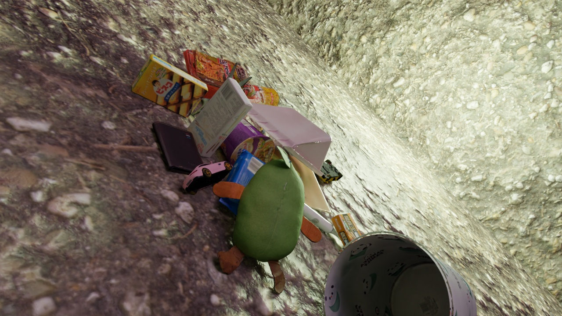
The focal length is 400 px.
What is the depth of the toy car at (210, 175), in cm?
75.7
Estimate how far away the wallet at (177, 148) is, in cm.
79.6
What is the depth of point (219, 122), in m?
0.834
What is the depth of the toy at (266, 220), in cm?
72.2
